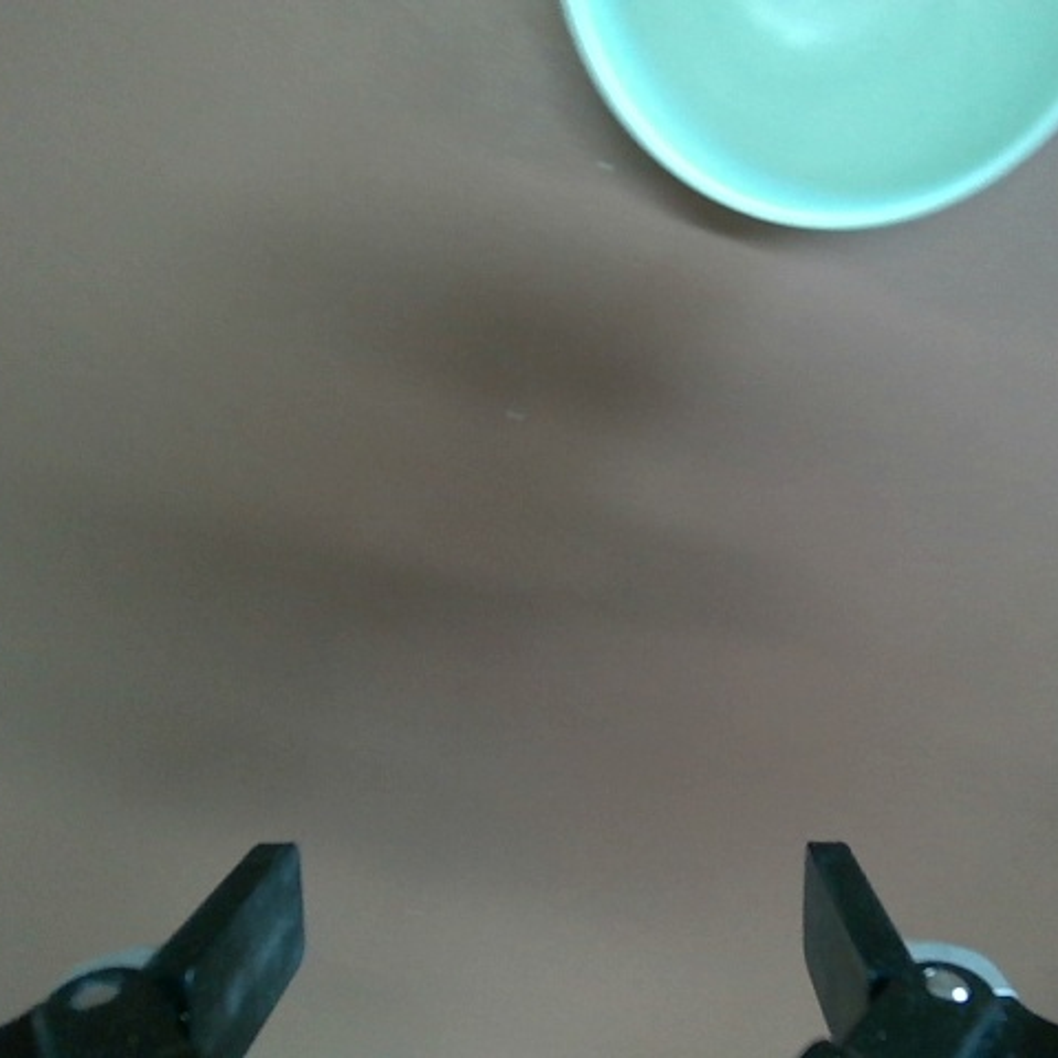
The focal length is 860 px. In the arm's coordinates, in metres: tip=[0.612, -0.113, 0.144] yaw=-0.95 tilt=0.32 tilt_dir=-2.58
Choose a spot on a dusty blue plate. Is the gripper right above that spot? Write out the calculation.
Dusty blue plate: at (805, 111)
Going straight down, the gripper lands at: (586, 542)
Offset right in the picture ≈ 0.067 m
Offset up in the picture ≈ 0.137 m
Picture right, in the arm's axes = (cos(yaw), sin(yaw)) = (cos(-0.95), sin(-0.95)) = (0.582, -0.813)
Picture up, in the arm's axes = (-sin(yaw), cos(yaw)) = (0.813, 0.582)
Move = offset right · picture right + offset up · picture up = 0.067 · (0.582, -0.813) + 0.137 · (0.813, 0.582) = (0.150, 0.025) m
New position = tip + move = (0.612, -0.113) + (0.150, 0.025) = (0.762, -0.088) m
Length of the move = √(0.150² + 0.025²) = 0.152 m
Lined up (within 0.02 m)? 0.152 ≥ 0.02, so no
